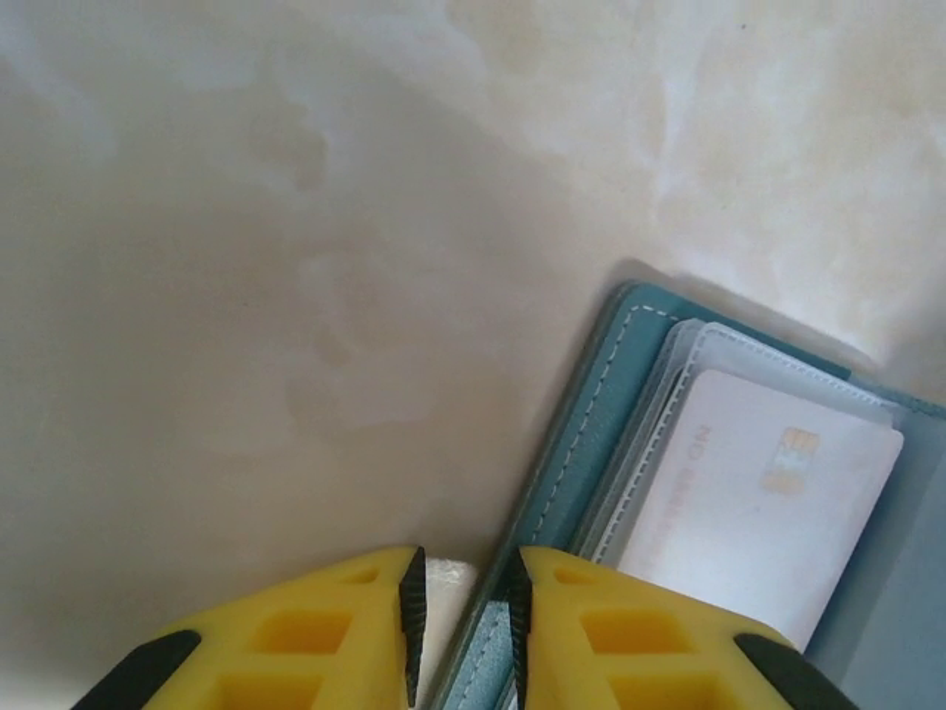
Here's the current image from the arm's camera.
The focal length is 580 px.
Question: Which way, and how far, should the hand shift sideways to be centered on the white credit card at x=769, y=503? [cm]
Answer: 5.2 right

Question: Up or down, and how much, to bring the fingers in line with the white credit card at x=769, y=503 in the wrist camera picture? [cm]
Answer: 0.6 up

